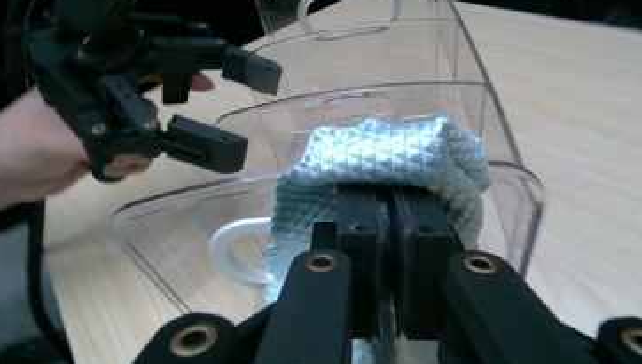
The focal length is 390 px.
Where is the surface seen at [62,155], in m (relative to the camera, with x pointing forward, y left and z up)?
(0.229, 0.149, 0.016)

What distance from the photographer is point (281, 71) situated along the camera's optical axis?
26.8cm

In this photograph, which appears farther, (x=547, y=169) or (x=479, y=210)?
(x=547, y=169)

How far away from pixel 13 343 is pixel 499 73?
126.8 cm

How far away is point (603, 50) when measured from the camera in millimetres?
395

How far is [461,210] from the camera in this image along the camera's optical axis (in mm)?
94

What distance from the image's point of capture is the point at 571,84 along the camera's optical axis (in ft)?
1.195

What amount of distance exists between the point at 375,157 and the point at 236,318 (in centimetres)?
20.2

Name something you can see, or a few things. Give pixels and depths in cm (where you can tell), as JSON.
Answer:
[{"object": "organizer", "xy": [364, 55]}, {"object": "cloth", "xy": [382, 155], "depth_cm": 8.8}]

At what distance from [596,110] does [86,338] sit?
0.444 meters

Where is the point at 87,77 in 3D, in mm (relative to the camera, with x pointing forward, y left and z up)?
(204, 121, 55)

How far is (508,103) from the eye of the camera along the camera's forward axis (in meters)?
0.362

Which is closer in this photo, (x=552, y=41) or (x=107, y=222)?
(x=107, y=222)

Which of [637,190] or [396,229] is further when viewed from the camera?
[637,190]

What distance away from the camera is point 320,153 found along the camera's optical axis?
94mm

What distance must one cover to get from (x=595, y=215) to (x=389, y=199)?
23.7 cm

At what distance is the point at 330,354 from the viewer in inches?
1.99

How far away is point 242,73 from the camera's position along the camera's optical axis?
268 mm
